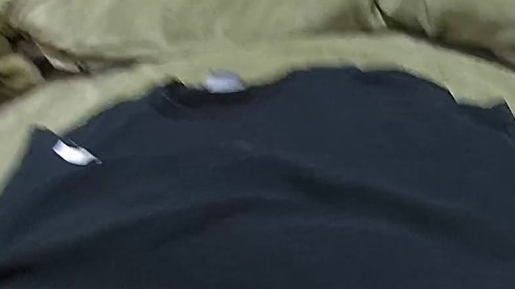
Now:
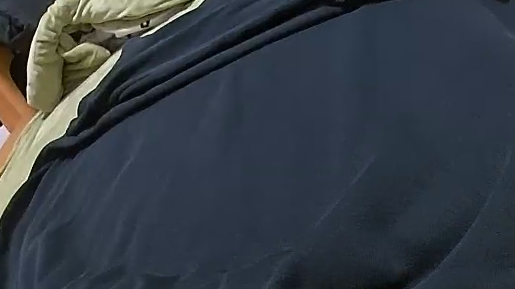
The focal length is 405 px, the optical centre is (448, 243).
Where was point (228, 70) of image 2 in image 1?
out of view
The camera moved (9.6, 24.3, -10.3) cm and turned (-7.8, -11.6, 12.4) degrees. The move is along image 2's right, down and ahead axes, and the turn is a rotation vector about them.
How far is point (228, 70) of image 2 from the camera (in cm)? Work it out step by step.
Same point in image 1: out of view, so can't triangulate
Depth by eye ≈ 25.9 cm
